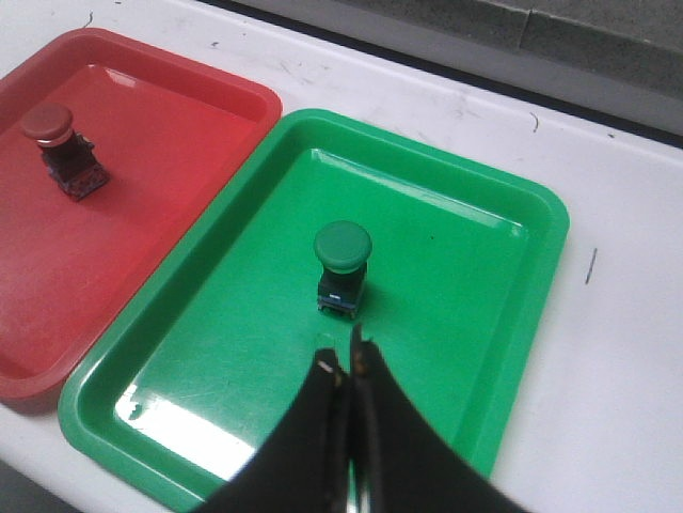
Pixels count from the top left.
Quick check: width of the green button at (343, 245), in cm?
~3.6 cm

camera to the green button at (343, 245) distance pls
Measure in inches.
~13.4 in

